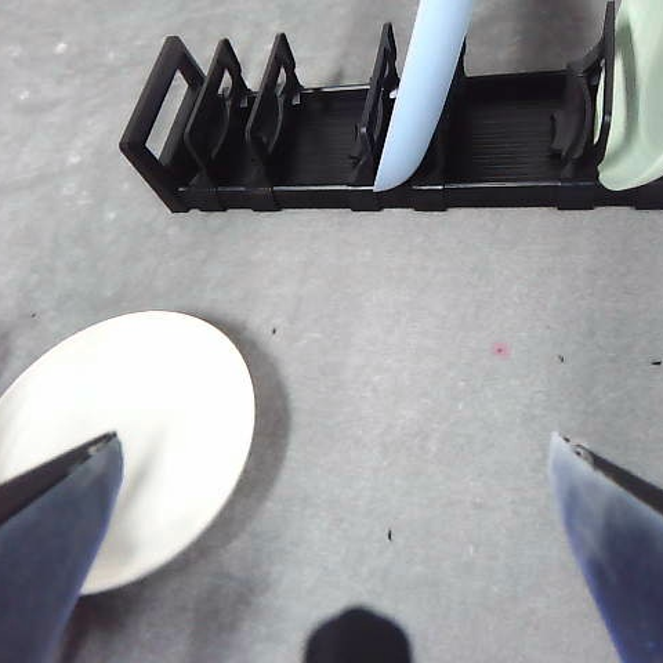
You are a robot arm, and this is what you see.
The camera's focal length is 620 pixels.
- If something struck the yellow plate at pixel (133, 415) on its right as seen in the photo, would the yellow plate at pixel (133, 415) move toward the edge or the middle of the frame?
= the edge
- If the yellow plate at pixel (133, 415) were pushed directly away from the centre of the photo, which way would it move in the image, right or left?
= left
